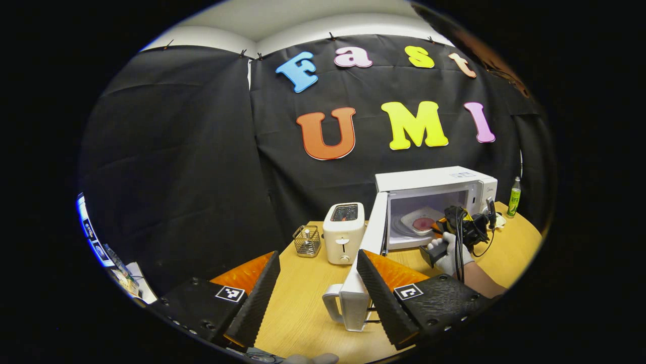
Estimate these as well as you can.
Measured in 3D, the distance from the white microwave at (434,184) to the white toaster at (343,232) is 29 cm.
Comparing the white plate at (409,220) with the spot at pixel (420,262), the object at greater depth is the white plate at (409,220).
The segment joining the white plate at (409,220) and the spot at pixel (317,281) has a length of 40 cm.
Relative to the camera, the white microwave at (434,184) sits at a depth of 36 cm.
